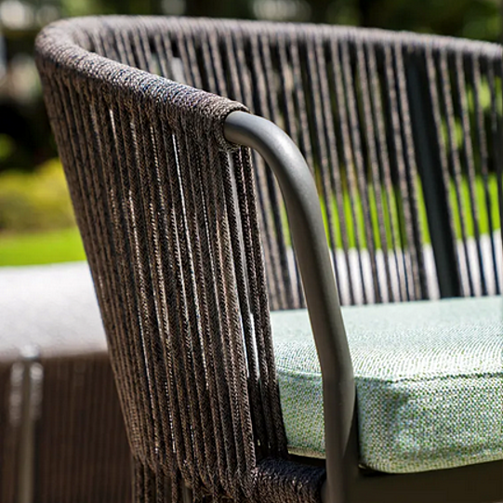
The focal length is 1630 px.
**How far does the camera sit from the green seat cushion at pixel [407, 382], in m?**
Approximately 1.279 m.

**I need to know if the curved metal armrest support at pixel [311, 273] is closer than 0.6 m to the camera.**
No.

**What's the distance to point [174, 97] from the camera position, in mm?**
Approximately 1355 mm.

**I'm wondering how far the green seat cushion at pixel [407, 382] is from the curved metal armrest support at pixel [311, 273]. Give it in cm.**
Approximately 11.4 cm.

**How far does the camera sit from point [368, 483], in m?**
Approximately 1.283 m.

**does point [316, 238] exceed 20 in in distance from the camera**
Yes.

